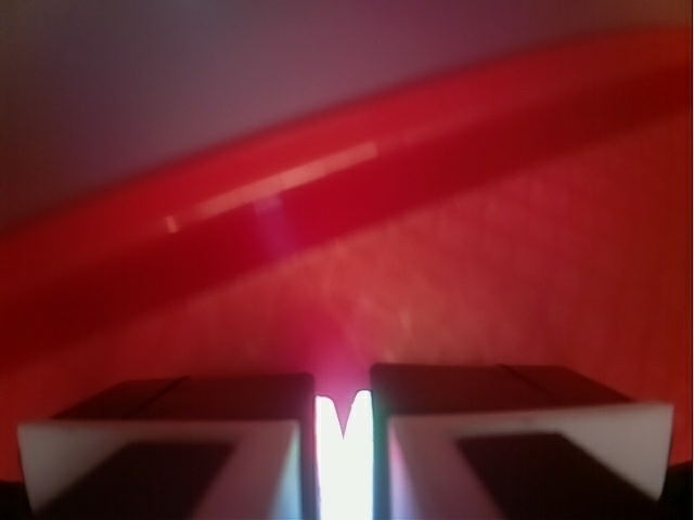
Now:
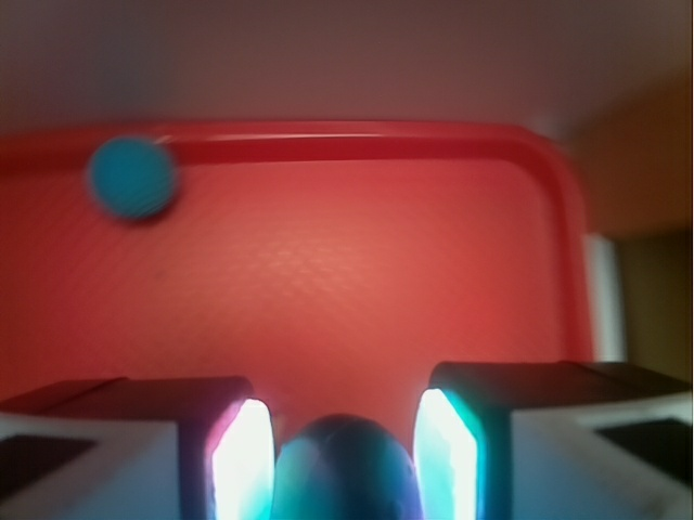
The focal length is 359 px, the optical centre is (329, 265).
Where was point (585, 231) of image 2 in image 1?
out of view
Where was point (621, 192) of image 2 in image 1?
out of view
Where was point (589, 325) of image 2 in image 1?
out of view
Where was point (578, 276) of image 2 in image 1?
out of view
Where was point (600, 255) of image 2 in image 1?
out of view
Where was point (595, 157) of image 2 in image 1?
out of view
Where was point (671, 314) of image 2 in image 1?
out of view
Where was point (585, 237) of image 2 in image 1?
out of view
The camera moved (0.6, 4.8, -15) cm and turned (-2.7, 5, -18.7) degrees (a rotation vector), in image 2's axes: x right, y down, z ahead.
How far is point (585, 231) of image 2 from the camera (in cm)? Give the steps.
Match in image 1: out of view, so can't triangulate
Depth by eye ≈ 23.3 cm
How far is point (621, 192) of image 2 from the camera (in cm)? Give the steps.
Match in image 1: out of view, so can't triangulate
Depth by eye ≈ 20.4 cm
